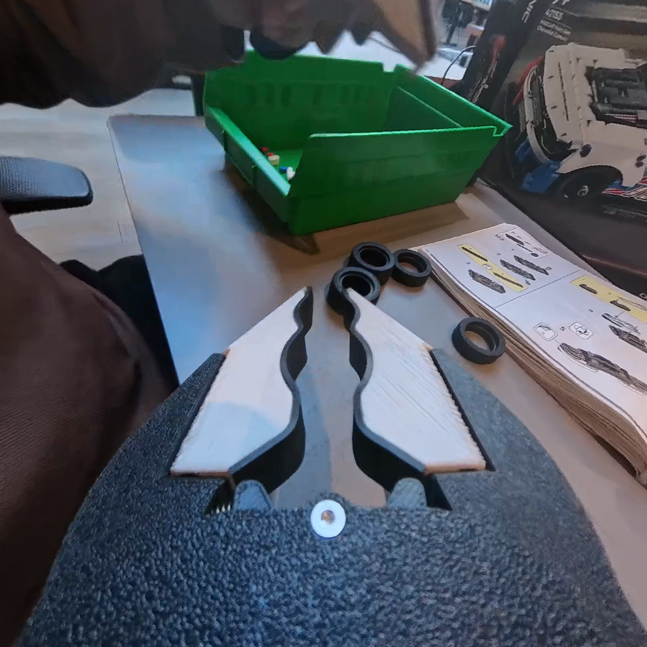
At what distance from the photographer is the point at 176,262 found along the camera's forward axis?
0.875ft

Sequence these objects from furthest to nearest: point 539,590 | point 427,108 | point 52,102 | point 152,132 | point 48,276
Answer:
point 427,108, point 152,132, point 52,102, point 48,276, point 539,590

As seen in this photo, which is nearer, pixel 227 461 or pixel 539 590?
pixel 539 590

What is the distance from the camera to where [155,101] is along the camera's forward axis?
196.0 centimetres

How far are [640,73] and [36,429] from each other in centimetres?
58.3

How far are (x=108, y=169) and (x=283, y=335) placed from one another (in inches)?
72.54

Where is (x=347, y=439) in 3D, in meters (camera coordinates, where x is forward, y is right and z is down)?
(0.198, 0.016, 0.075)

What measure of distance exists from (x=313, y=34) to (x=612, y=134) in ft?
1.257

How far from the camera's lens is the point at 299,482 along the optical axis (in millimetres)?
178

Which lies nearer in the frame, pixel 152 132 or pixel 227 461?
pixel 227 461

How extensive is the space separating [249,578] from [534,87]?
578 mm

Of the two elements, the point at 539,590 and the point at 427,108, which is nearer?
the point at 539,590

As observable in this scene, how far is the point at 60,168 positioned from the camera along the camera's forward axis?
349mm

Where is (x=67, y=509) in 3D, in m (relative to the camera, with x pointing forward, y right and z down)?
(0.146, -0.119, 0.087)

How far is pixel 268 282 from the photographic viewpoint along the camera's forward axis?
10.68 inches

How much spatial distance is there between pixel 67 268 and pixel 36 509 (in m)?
0.267

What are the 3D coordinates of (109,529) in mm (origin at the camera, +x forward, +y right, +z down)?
(54, -37, 36)

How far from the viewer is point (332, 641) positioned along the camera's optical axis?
0.039 m

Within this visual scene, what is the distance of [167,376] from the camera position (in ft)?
0.776

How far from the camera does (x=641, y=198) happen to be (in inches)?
13.19

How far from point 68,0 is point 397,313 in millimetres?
319

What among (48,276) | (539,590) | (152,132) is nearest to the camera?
(539,590)

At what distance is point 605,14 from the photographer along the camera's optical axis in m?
0.323
